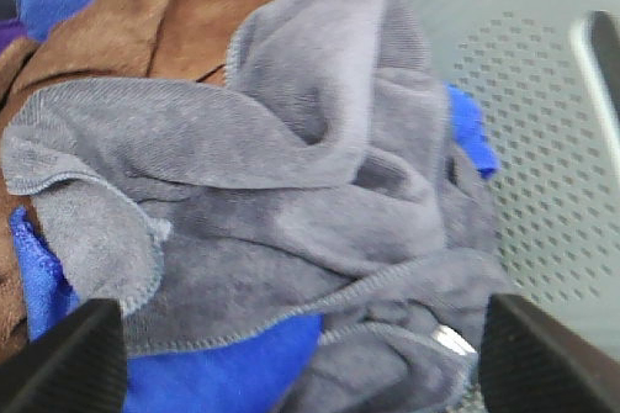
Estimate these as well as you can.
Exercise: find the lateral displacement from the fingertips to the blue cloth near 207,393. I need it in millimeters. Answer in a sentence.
The lateral move that lines the hand up with the blue cloth near 207,393 is 38 millimeters to the left.
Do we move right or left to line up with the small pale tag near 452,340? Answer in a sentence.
To center on the small pale tag near 452,340, the arm must translate right.
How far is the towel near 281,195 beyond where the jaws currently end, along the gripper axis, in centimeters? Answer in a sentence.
Counting only the direction the gripper points, the towel near 281,195 is ahead of the jaw tips by 14.9 centimeters.
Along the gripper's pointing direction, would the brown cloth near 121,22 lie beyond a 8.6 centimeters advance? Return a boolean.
True
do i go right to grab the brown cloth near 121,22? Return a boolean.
False
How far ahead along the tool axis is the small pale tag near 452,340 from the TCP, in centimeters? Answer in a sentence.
Only counting the approach direction, the small pale tag near 452,340 is forward of the fingertip plane by 17.0 centimeters.
